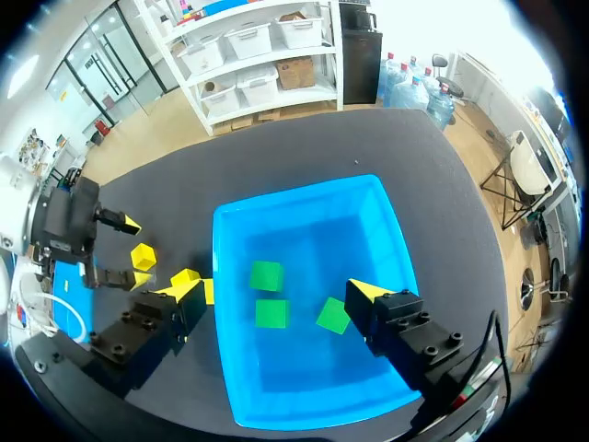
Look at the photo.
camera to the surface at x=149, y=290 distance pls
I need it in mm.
I'd estimate 241 millimetres.
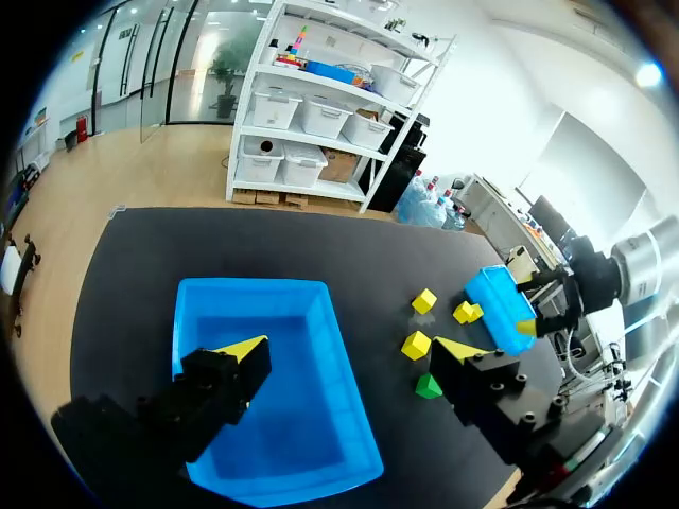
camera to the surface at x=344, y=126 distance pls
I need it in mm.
I'd estimate 1440 millimetres.
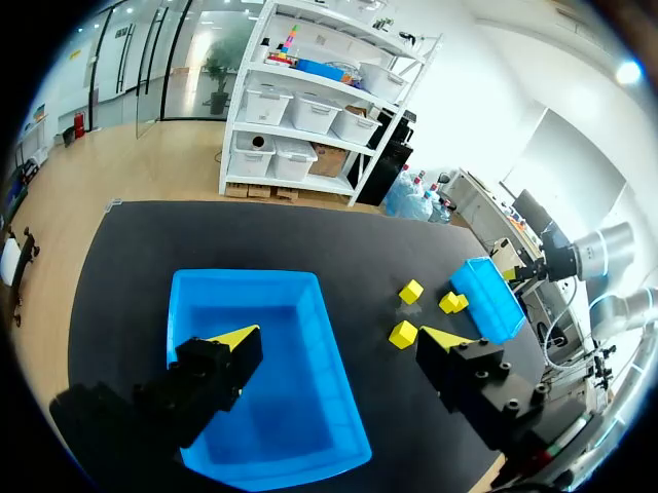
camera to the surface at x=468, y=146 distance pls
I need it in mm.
I'd estimate 2234 millimetres.
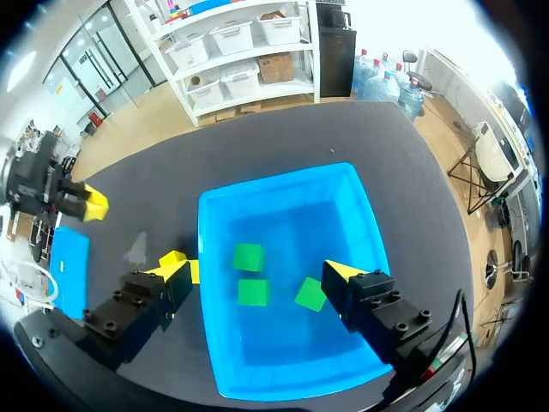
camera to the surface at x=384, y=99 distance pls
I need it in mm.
I'd estimate 903 millimetres.
